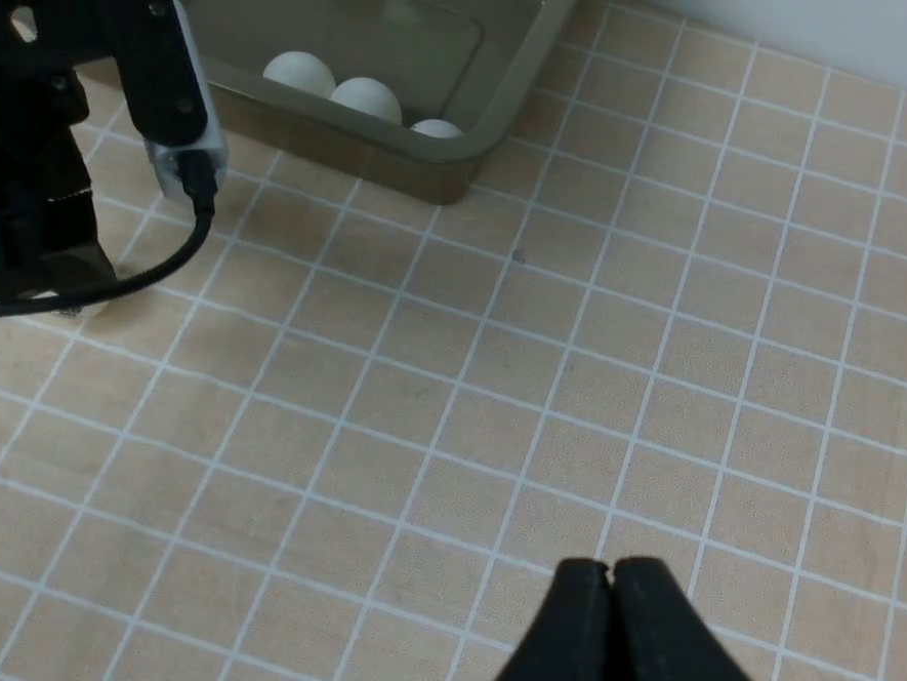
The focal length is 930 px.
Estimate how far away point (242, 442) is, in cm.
46.2
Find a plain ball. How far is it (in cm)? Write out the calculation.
Location: (297, 68)
Edge pixels: (272, 60), (334, 83)
Size in pixels = sqrt((334 - 272)^2 + (83 - 60)^2) = 66 px
Real size: about 3.5 cm
Depth = focal length * real size / size in pixels = 930 * 3.5 / 66 = 49.3 cm
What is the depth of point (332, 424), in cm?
47.0
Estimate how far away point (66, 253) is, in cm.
37.9
